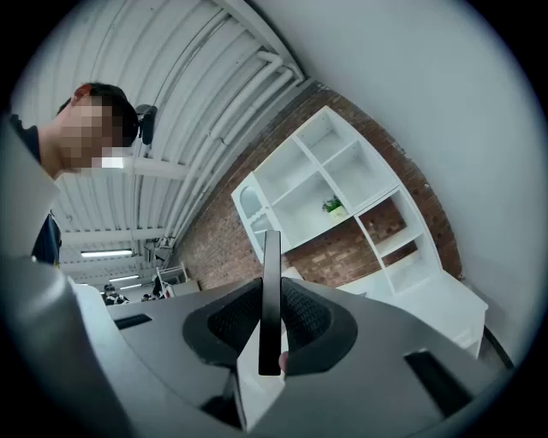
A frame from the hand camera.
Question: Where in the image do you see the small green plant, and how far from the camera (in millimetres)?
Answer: (x=333, y=205), 793mm

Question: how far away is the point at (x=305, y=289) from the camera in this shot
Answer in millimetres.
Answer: 83mm.

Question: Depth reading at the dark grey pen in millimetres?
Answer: I can't see the dark grey pen here.

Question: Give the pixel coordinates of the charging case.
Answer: This photo doesn't show any charging case.

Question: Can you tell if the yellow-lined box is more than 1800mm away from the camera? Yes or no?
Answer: I can't answer that: there isn't a yellow-lined box in the photo.

